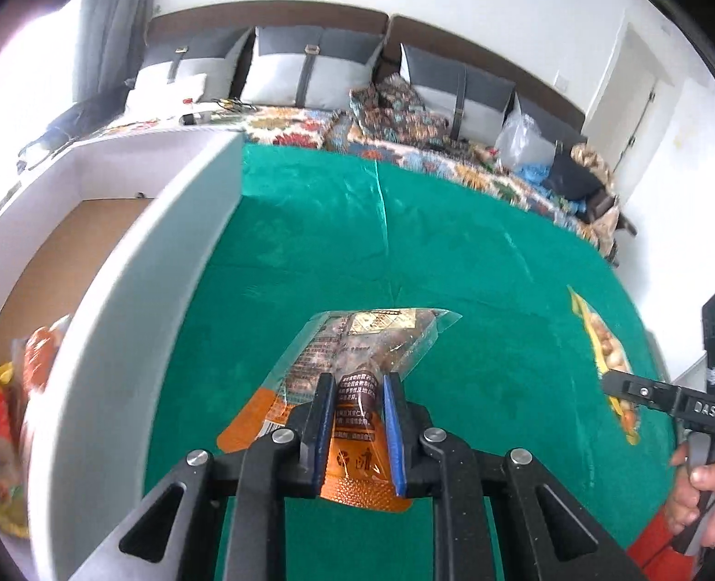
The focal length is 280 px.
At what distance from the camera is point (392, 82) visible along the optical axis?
0.96 metres

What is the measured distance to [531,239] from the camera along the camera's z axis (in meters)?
0.47

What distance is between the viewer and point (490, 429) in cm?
20.1

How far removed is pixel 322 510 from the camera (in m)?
0.14

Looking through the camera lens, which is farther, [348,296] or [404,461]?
[348,296]

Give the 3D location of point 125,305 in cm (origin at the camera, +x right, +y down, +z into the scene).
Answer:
(-12.8, 0.6, 11.7)

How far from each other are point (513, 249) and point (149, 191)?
554 millimetres

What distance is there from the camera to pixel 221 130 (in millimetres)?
256

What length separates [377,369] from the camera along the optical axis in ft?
0.43

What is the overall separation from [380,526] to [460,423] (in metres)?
0.10

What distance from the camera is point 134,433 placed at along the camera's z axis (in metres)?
0.12

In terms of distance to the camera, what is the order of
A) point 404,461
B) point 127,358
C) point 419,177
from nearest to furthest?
point 404,461 → point 127,358 → point 419,177

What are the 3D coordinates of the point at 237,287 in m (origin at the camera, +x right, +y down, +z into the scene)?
(-0.108, -0.004, 0.242)

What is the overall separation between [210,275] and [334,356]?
0.17m

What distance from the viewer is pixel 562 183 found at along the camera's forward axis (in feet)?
3.33

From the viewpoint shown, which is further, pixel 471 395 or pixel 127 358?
pixel 471 395

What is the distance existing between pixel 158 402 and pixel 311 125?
3.013 ft

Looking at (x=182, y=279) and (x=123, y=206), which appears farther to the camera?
(x=123, y=206)

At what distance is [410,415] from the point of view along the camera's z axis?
0.09 metres

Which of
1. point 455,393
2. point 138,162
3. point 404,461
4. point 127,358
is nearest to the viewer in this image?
point 404,461

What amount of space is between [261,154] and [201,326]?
0.36 meters

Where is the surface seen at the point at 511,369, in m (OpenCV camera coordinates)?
(0.157, 0.078, 0.250)

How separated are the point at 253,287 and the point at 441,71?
1269mm
